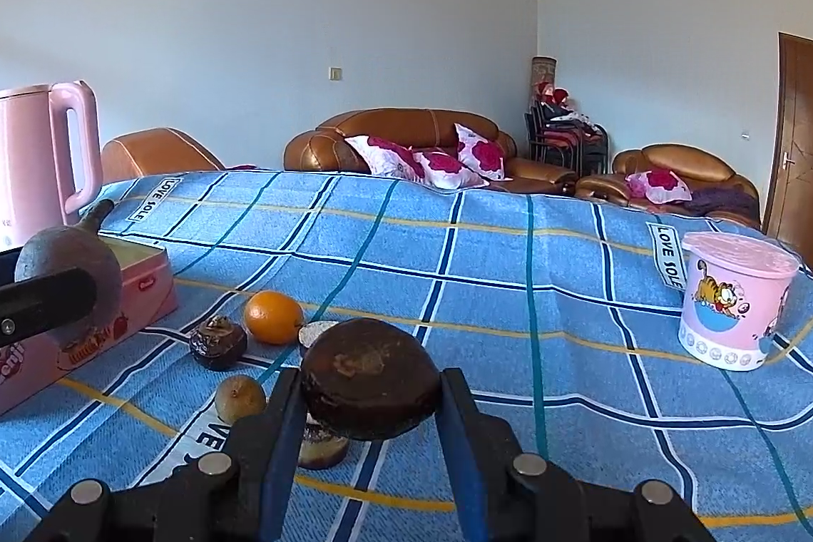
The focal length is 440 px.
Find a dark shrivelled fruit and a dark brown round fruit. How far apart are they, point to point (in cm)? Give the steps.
Dark shrivelled fruit: pixel (219, 341), depth ≈ 25.0 cm
Dark brown round fruit: pixel (369, 379), depth ≈ 11.1 cm
Difference in the image plane ≈ 9.1 cm
Depth difference = 25.0 - 11.1 = 13.9 cm
Distance = √(difference in the image plane² + depth difference²) = √(9.1² + 13.9²) = 16.6 cm
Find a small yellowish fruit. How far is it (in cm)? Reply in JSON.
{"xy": [240, 398], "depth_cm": 19.7}
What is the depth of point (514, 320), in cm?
30.7
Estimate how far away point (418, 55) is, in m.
3.141
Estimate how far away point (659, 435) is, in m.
0.187
